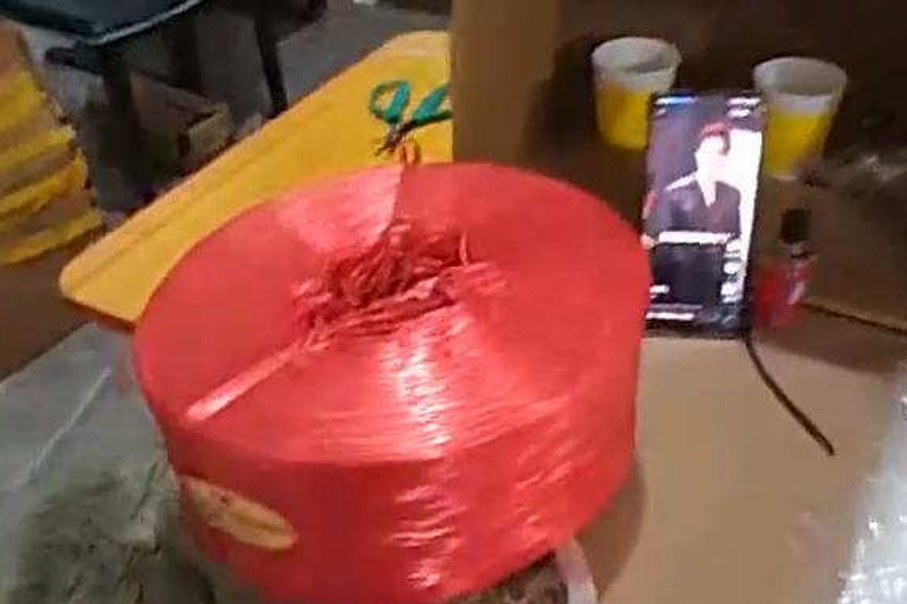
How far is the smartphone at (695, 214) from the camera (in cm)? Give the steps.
Edge pixels: (709, 92), (687, 334)
Actual size across the line of sight ≈ 16.5 cm
Apparent size = √((709 − 687)² + (334 − 92)²) = 243 px
Focal length ≈ 970 px
Distance from the camera = focal length × actual size / apparent size = 970 × 16.5 / 243 = 65.9 cm
